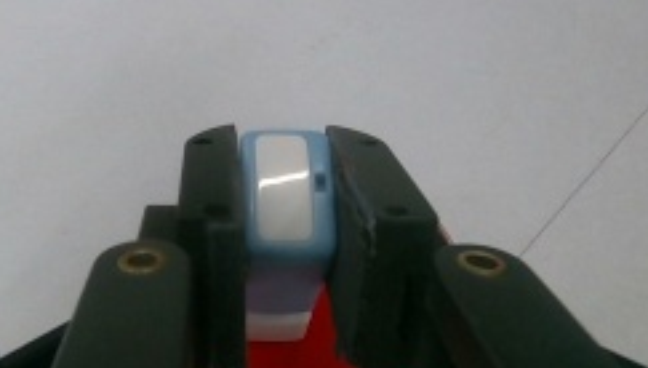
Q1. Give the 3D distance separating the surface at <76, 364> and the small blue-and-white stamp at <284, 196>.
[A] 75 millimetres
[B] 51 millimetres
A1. [B]

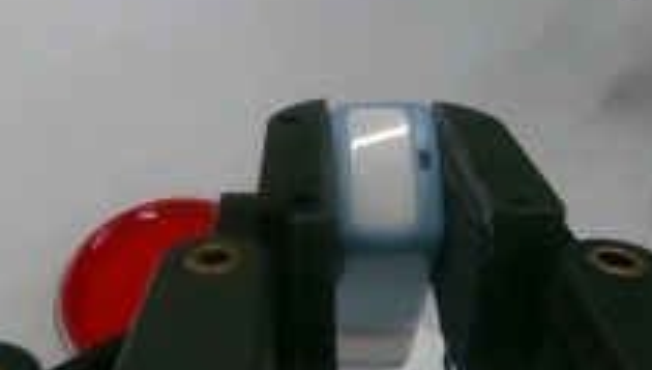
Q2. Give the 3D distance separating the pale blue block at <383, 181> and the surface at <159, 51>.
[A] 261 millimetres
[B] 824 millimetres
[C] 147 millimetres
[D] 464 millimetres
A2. [A]

